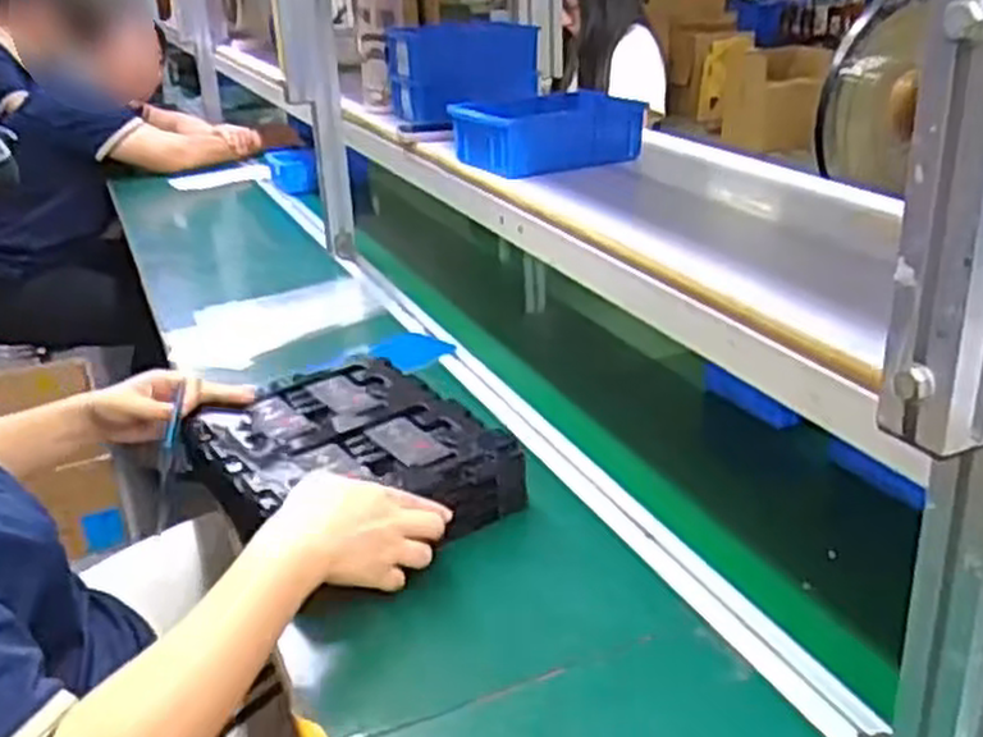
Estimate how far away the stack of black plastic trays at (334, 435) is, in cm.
89.4
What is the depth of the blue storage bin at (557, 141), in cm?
109.7
